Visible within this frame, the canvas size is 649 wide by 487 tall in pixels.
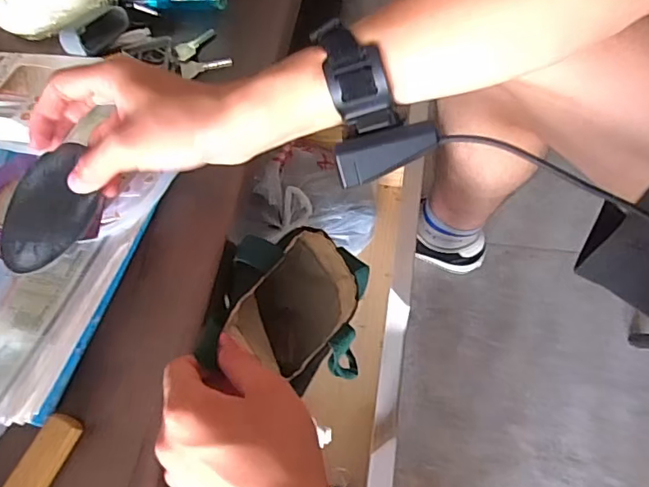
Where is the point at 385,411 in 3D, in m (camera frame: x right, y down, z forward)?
(0.051, 0.139, 0.446)

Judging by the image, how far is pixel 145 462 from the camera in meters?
0.37

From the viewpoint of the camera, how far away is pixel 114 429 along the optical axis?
370 millimetres

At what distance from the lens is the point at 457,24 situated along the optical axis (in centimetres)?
29.5

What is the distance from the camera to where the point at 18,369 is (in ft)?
1.21

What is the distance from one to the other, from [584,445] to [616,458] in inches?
1.70

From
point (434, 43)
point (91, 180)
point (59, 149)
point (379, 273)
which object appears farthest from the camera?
point (379, 273)

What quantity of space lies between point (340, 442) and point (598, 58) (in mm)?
411

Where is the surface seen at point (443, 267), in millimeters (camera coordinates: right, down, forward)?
(191, 36, 834)

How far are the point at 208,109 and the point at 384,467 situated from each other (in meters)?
0.28

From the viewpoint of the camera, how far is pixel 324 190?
1.877 feet

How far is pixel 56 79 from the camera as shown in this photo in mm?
331

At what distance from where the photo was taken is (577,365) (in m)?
0.77

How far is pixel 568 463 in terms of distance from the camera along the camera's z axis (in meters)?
0.73

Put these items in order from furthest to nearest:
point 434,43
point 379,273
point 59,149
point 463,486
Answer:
point 463,486
point 379,273
point 59,149
point 434,43

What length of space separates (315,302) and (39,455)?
226mm

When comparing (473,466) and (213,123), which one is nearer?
(213,123)

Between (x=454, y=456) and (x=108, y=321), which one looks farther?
(x=454, y=456)

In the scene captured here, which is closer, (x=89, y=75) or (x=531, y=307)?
(x=89, y=75)

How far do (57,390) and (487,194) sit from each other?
1.449 feet

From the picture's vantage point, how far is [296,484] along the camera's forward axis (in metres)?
0.28

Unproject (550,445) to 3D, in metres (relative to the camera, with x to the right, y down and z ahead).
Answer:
(0.313, 0.278, 0.737)

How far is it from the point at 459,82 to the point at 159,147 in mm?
193
